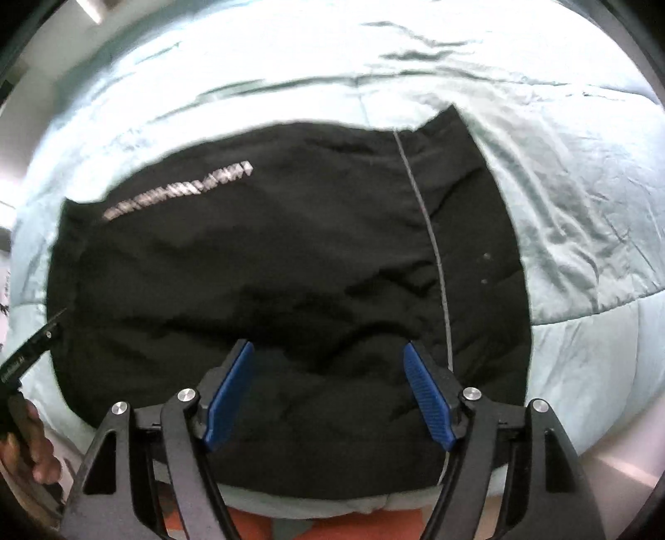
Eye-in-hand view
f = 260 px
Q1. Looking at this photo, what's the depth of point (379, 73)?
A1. Approx. 9.5 in.

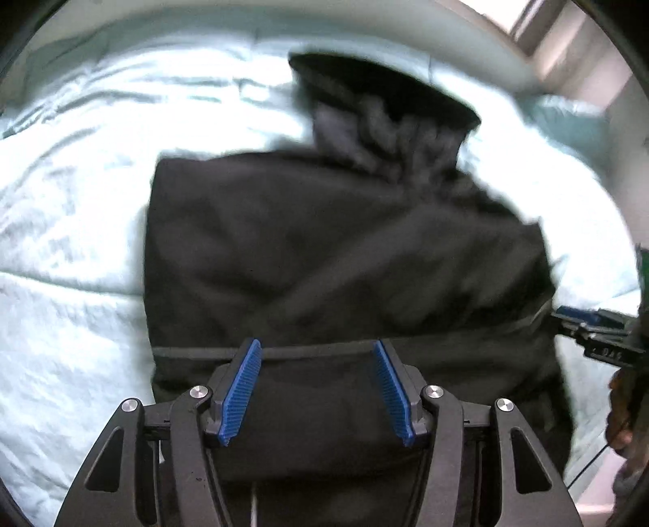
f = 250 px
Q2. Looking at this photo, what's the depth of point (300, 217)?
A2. Approx. 6.6 in.

